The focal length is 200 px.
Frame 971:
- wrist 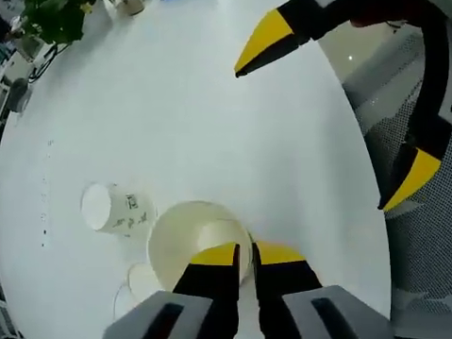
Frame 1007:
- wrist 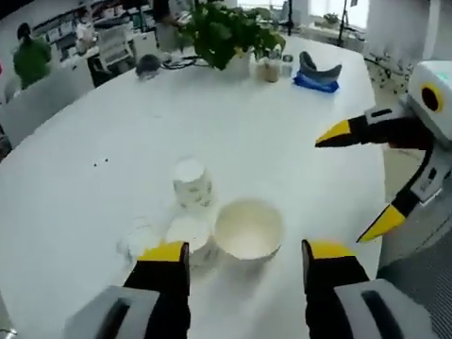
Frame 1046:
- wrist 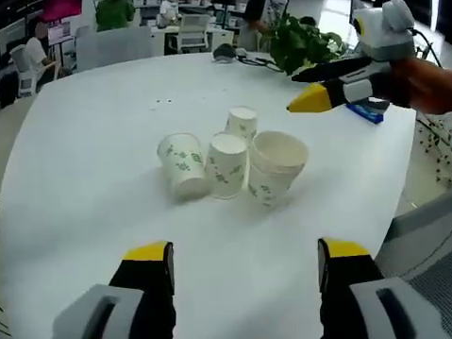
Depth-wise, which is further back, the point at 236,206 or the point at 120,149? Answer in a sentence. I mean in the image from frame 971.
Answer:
The point at 120,149 is more distant.
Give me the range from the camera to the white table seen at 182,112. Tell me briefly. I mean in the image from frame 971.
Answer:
Approximately 28.8 cm.
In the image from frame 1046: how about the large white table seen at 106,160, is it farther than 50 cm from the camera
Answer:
No.
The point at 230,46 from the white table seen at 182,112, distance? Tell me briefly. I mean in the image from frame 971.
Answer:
Best guess: 15.7 cm.
